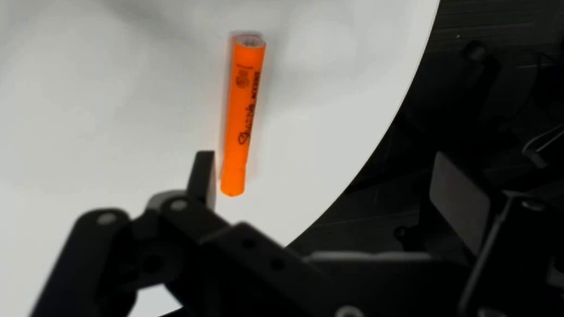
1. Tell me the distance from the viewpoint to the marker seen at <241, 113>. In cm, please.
The depth of the marker seen at <241, 113> is 23.8 centimeters.
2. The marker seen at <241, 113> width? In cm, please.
To grasp the marker seen at <241, 113>, the gripper must open about 1.7 centimeters.
